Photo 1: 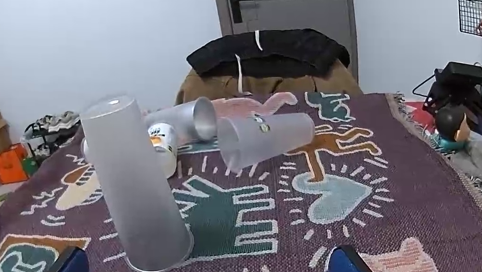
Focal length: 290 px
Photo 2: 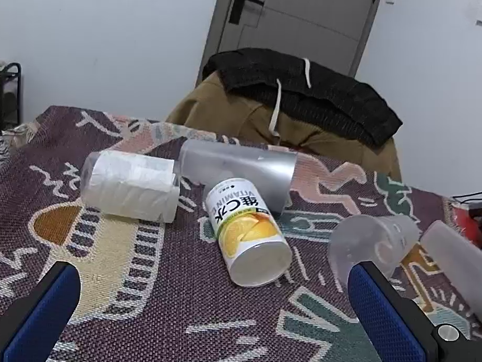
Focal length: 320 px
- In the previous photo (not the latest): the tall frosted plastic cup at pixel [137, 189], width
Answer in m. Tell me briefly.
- 0.064 metres, roughly.
